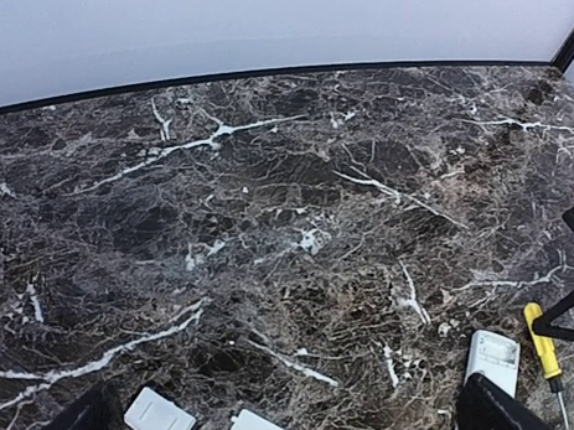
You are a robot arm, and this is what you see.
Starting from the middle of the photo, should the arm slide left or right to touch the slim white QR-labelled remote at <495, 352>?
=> Right.
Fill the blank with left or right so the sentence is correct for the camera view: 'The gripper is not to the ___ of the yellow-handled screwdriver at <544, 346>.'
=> Right.
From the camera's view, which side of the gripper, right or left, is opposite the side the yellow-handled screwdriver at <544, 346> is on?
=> Left.
